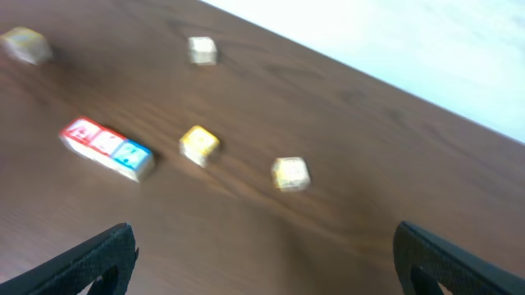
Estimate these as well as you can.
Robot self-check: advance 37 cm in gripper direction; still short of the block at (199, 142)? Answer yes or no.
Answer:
no
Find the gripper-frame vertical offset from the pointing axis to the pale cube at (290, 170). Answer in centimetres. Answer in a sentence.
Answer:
Move the gripper 9.2 cm down.
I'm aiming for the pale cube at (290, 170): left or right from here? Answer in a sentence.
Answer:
I'd say right.
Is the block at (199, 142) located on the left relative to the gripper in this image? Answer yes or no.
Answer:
yes
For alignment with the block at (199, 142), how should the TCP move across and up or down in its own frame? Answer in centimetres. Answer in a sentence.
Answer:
Shift 7.4 cm left and 5.8 cm down.
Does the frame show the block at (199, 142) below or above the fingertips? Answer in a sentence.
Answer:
The block at (199, 142) appears above the fingertips in the frame.
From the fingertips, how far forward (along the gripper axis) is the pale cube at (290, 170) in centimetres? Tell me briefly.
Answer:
Still 21.4 cm.
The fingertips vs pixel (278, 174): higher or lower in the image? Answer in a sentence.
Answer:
The fingertips are lower in the image.
